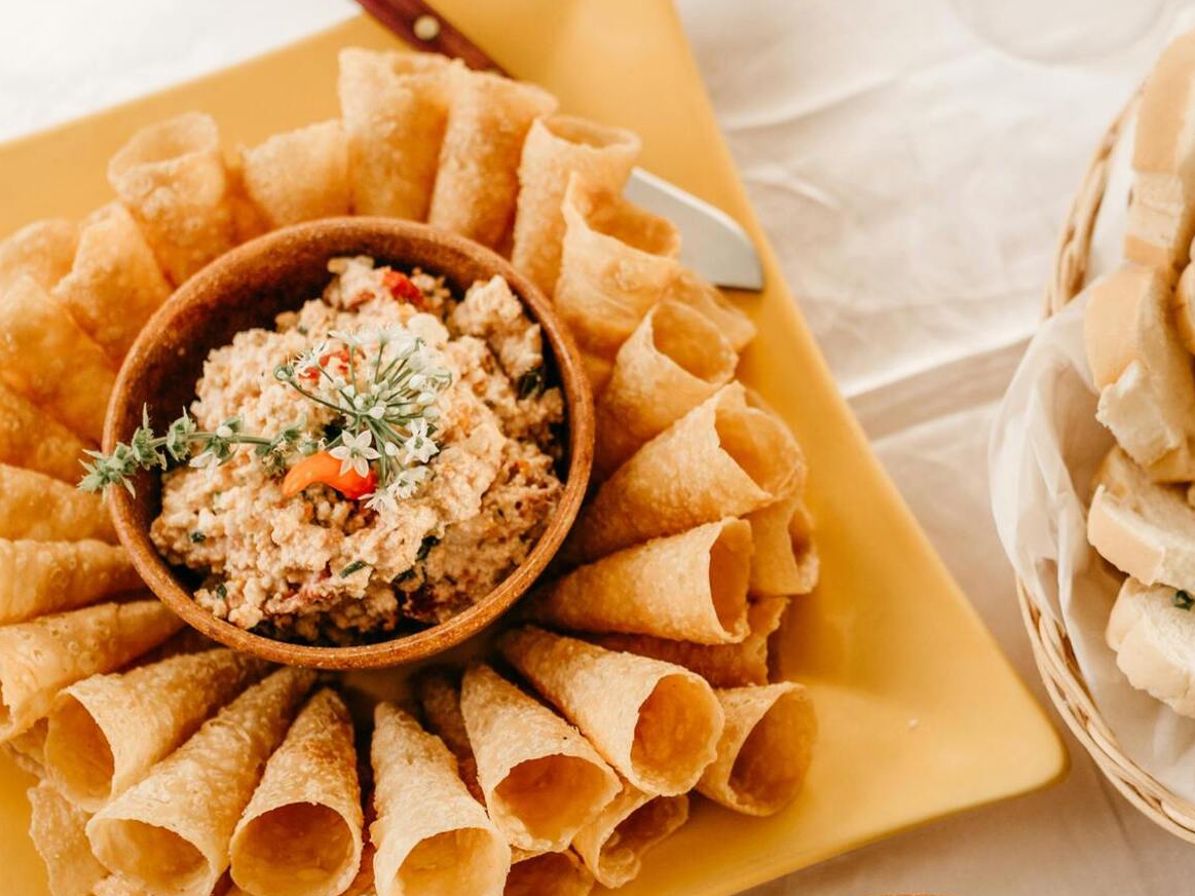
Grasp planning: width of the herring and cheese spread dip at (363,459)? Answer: I'd say 12.4 cm.
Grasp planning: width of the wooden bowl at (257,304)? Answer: I'd say 14.5 cm.
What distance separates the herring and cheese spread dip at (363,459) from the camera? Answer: The depth is 55.5 cm.
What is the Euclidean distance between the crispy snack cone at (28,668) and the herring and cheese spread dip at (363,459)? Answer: Looks like 11.7 cm.
